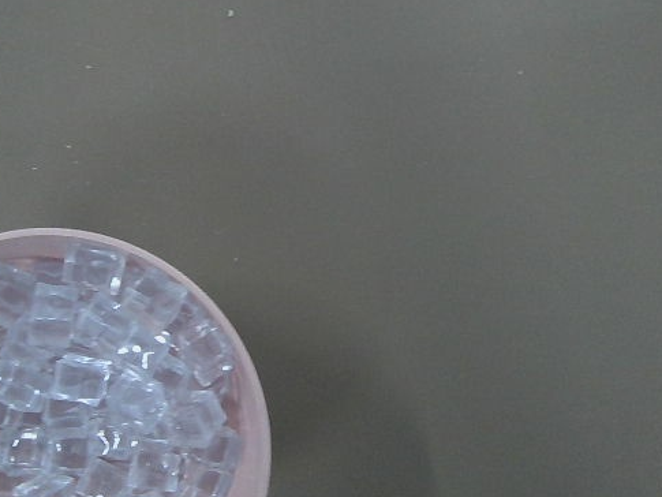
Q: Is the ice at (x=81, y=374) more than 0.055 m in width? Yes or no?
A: No.
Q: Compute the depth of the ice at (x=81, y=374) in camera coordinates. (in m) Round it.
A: 0.32
